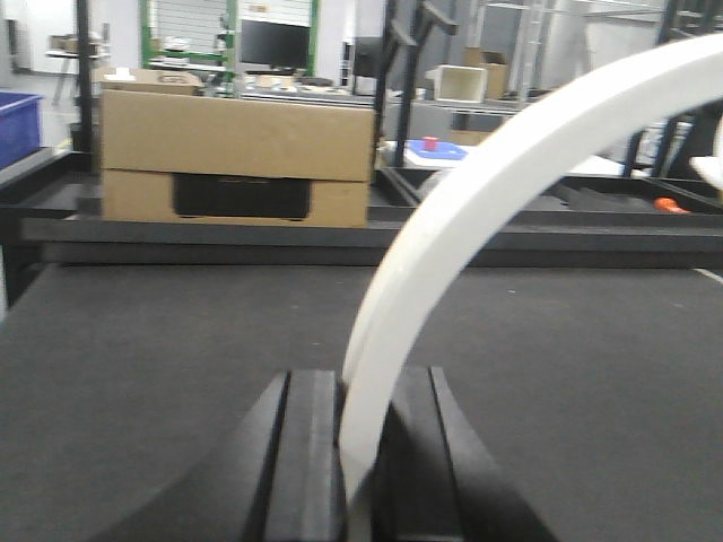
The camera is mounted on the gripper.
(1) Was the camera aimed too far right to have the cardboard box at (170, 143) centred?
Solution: yes
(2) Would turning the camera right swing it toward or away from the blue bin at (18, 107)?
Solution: away from
